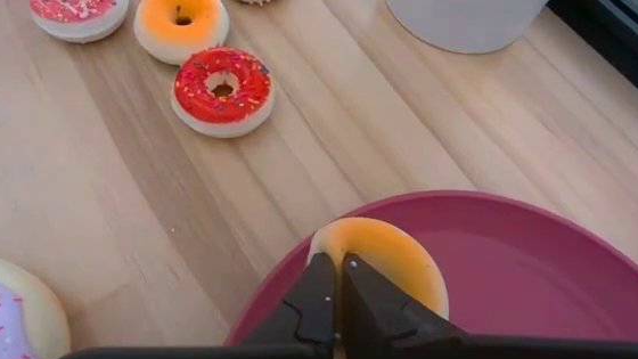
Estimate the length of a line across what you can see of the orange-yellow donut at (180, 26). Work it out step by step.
Actual size: about 4.7 cm
Opposite edges: (135, 32), (227, 32)
Size in the image = 227 - 135 = 92 px
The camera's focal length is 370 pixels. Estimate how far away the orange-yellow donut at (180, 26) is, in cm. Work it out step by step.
Distance = focal length * actual size / size in the image = 370 * 4.7 / 92 = 18.9 cm
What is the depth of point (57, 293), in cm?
15.4
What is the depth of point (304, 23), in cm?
21.9
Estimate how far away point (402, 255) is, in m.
0.110
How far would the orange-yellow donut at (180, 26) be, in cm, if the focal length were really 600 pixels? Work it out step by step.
Distance = focal length * actual size / size in the image = 600 * 4.7 / 92 = 30.7 cm
